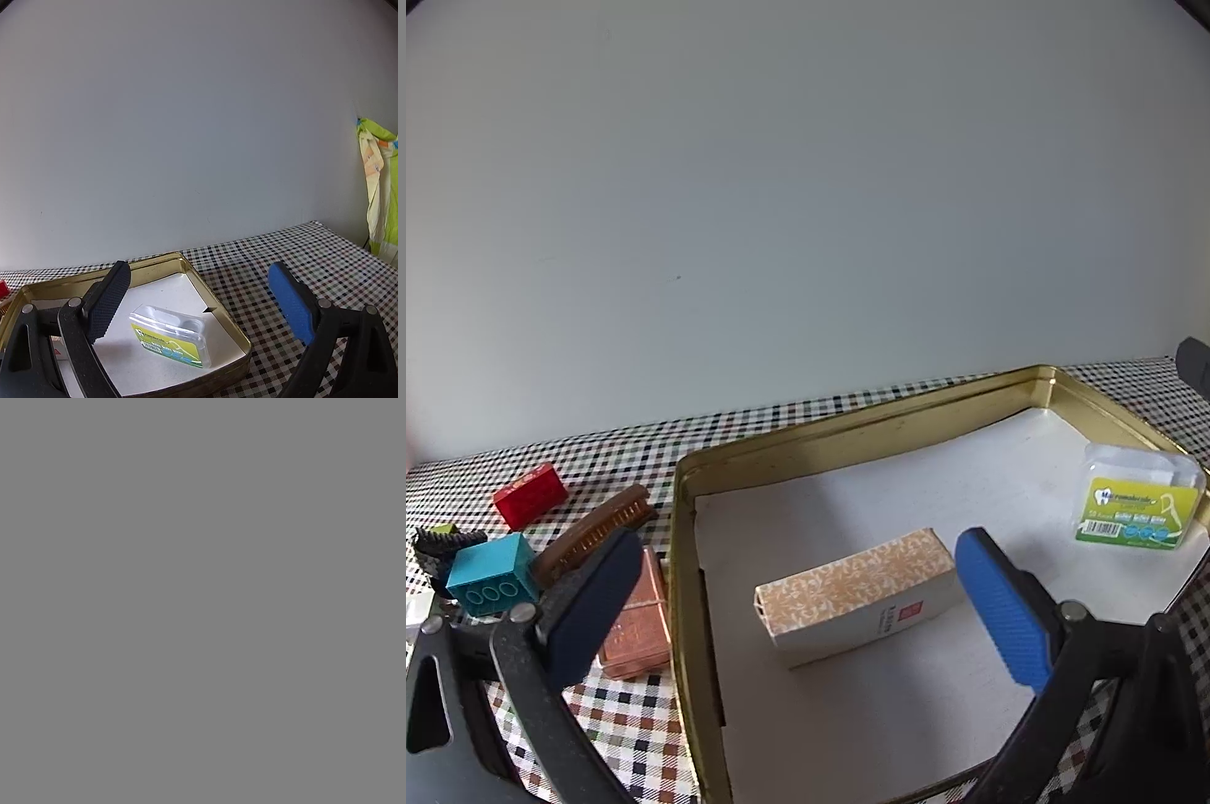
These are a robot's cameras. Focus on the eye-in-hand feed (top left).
- camera to the floss case at column 172, row 335 longer than camera to the checkered cloth at column 303, row 269? (Y/N)
- N
- At what distance from the camera does the surface at column 185, row 354 appear?
- 0.114 m
- How far away does the surface at column 253, row 81 sit from the point where this was shot?
- 0.327 m
- Straight-line distance, the surface at column 253, row 81 to the checkered cloth at column 303, row 269?
- 0.373 m
- depth from camera for the surface at column 163, row 284
- 0.256 m
- If I drew a straight line from the surface at column 265, row 84 to the floss case at column 172, row 335, how long would it be?
- 0.445 m
- Using depth, how far is the surface at column 185, row 354 from the surface at column 322, row 121?
- 0.539 m
